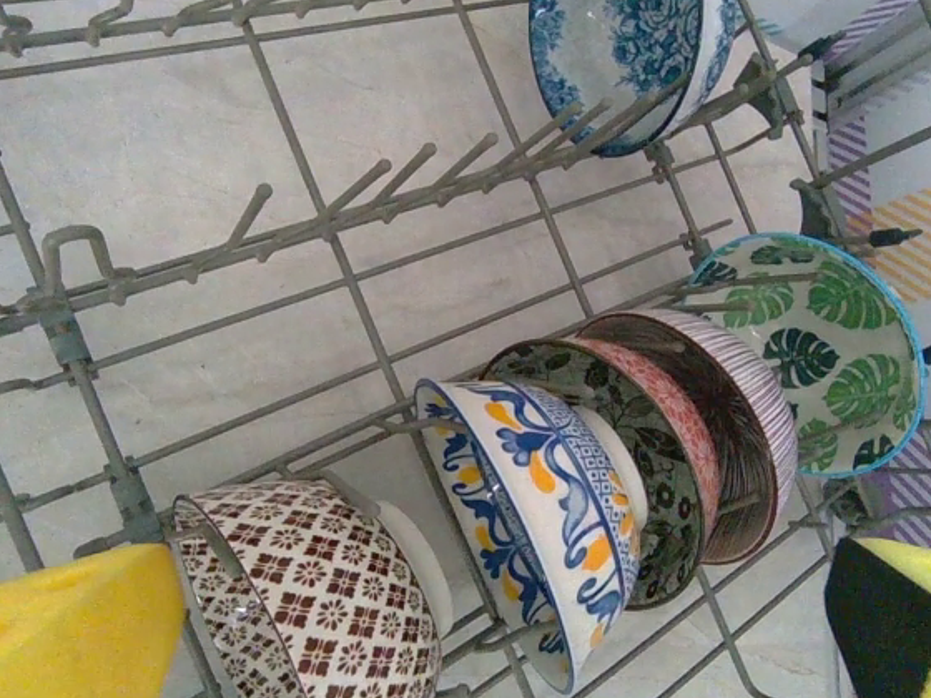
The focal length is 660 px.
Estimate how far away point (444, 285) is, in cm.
34.2
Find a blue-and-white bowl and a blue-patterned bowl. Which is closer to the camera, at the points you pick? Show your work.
Blue-and-white bowl: pixel (532, 486), depth ≈ 19.5 cm
Blue-patterned bowl: pixel (632, 10), depth ≈ 32.5 cm
Depths: 19.5 < 32.5
Answer: blue-and-white bowl
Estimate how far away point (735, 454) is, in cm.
24.3
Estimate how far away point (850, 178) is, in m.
0.553
